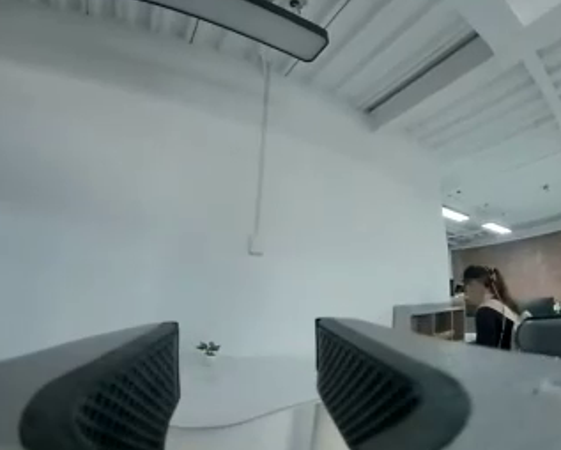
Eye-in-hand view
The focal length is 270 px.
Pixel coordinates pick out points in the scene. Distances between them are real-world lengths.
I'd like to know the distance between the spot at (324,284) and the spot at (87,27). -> approx 2.002 metres
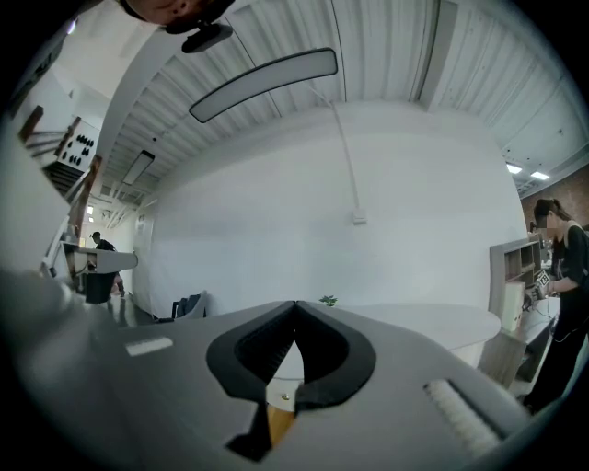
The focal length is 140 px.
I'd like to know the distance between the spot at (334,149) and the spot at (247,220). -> approx 0.851 metres
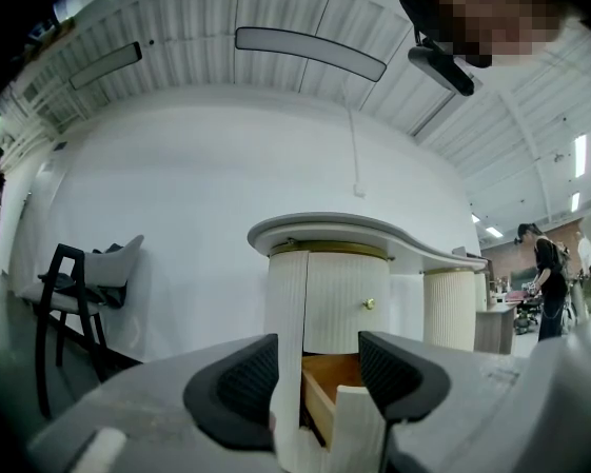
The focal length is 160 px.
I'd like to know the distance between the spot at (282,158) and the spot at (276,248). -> approx 0.920 metres
